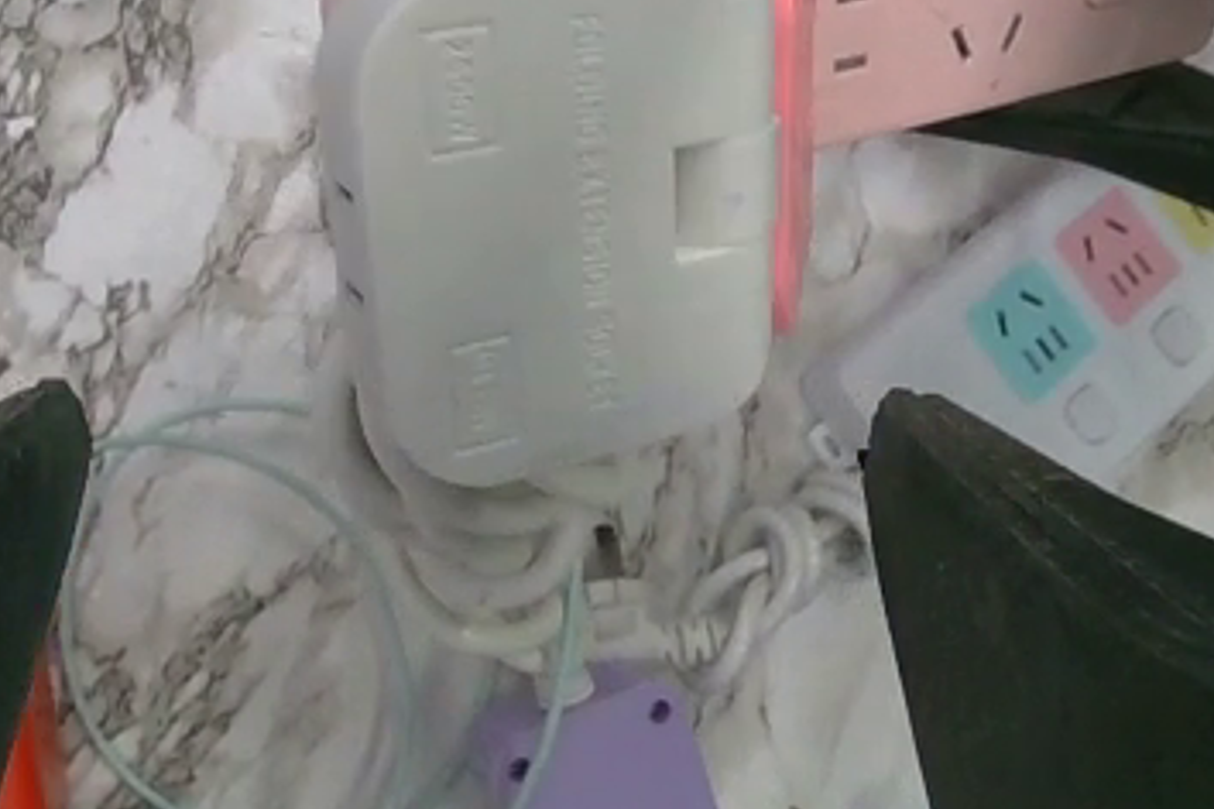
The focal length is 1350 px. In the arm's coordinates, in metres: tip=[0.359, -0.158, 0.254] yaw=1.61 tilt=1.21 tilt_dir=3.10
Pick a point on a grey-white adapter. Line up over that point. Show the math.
Grey-white adapter: at (546, 128)
Where the gripper would land: (467, 448)
Gap right in the image ≈ 0.006 m
Gap up in the image ≈ 0.034 m
Image right, in the arm's axes = (cos(yaw), sin(yaw)) = (cos(1.61), sin(1.61)) = (-0.039, 0.999)
Image up, in the arm's axes = (-sin(yaw), cos(yaw)) = (-0.999, -0.039)
Move = gap right · image right + gap up · image up = 0.006 · (-0.039, 0.999) + 0.034 · (-0.999, -0.039) = (-0.034, 0.005) m
New position = tip + move = (0.359, -0.158) + (-0.034, 0.005) = (0.325, -0.153) m
Length of the move = √((-0.034)² + 0.005²) = 0.034 m
Lined up to begin with (within 0.02 m)? 0.034 ≥ 0.02, so no
